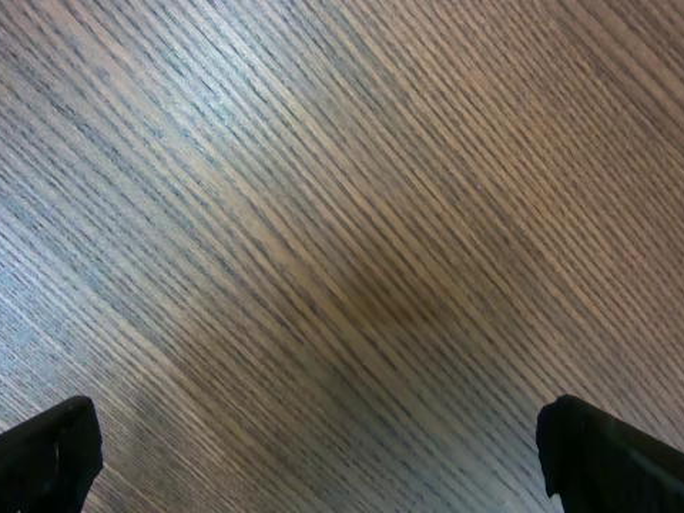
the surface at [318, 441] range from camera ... 12.5 centimeters.
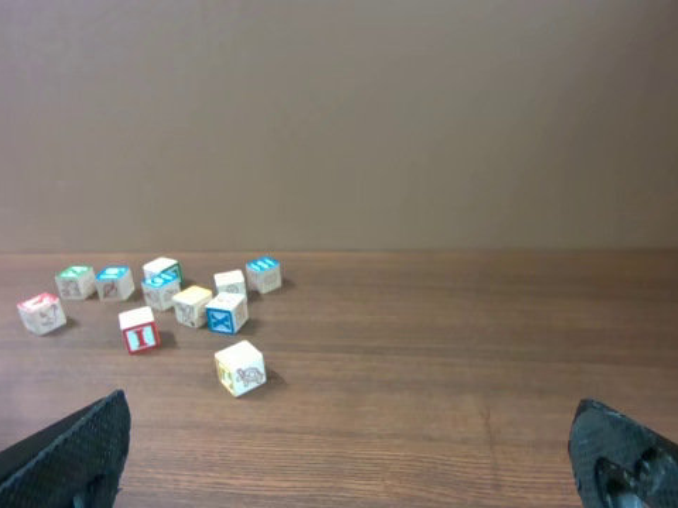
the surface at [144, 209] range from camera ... 64.7 centimeters.
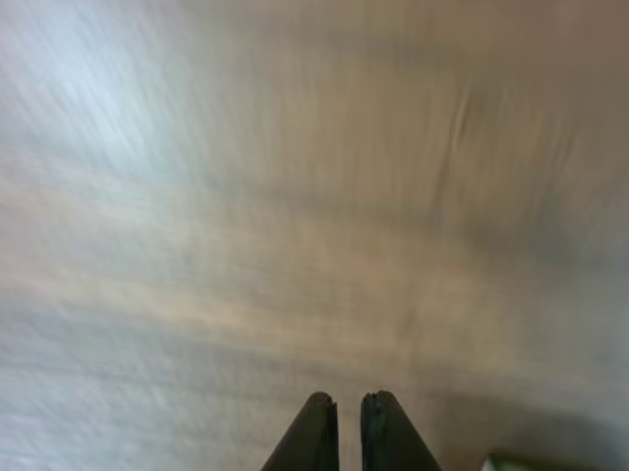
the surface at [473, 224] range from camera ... 15.3 centimeters.
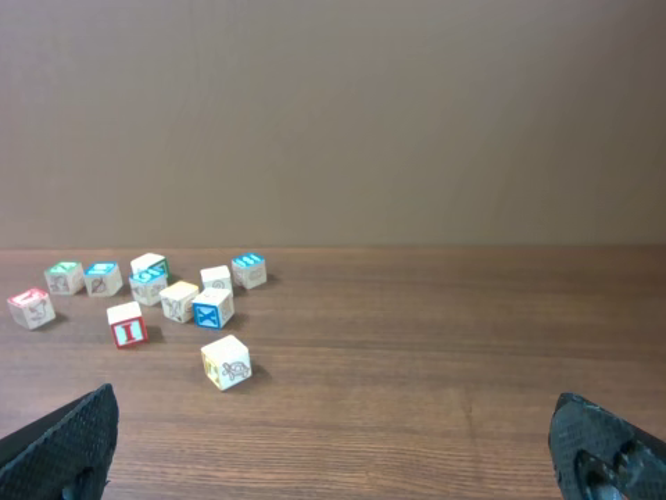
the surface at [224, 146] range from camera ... 59.8 centimeters.
